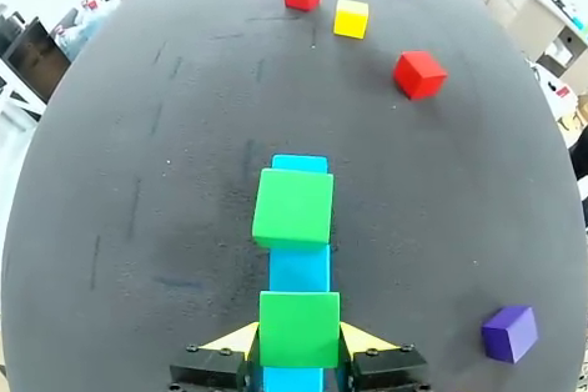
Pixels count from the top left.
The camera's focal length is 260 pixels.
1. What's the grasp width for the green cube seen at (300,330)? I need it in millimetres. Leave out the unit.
33
